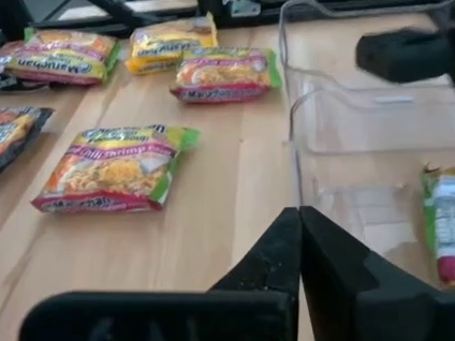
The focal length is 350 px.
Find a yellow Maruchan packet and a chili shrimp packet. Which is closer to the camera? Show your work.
Yellow Maruchan packet: at (159, 41), depth ≈ 52.7 cm
Chili shrimp packet: at (112, 176), depth ≈ 32.0 cm
Compare the depths: 32.0 < 52.7
Closer: chili shrimp packet
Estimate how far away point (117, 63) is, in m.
0.561
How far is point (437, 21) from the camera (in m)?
0.546
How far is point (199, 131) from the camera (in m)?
0.418
